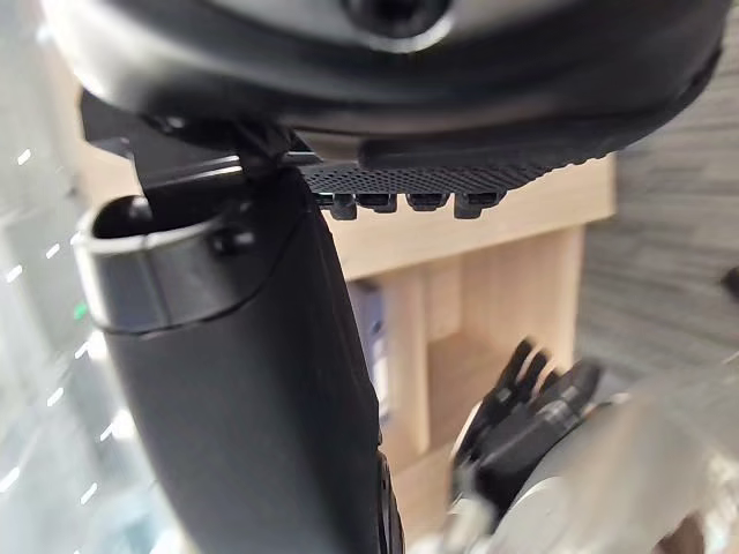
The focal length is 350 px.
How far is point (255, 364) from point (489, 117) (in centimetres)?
4.7

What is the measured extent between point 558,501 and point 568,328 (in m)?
0.724

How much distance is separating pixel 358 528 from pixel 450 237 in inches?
20.42

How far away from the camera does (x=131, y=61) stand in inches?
1.66

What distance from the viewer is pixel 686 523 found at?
0.196 metres

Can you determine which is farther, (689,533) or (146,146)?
(689,533)

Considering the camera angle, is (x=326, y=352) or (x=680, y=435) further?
(x=680, y=435)

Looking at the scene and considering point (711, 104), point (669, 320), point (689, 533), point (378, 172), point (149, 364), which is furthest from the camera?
point (669, 320)

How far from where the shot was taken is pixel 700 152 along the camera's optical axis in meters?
0.575

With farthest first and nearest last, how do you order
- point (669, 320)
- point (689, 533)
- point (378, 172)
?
1. point (669, 320)
2. point (689, 533)
3. point (378, 172)

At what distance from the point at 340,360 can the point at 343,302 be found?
1.1cm

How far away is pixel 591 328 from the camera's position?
0.812 meters

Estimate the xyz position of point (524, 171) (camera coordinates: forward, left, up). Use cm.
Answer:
(7.2, -3.0, 2.3)

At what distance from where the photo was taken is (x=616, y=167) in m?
0.695

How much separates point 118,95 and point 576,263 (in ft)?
2.979

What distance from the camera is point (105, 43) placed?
0.040 metres

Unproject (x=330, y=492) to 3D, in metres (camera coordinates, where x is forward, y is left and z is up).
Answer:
(0.061, 0.008, -0.036)

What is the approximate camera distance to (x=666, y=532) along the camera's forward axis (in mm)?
196

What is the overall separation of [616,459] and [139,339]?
0.281m

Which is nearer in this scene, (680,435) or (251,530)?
(251,530)

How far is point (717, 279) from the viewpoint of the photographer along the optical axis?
59.3 centimetres

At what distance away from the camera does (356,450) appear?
66 mm

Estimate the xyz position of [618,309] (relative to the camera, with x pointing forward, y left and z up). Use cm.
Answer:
(75.2, -51.4, -5.8)
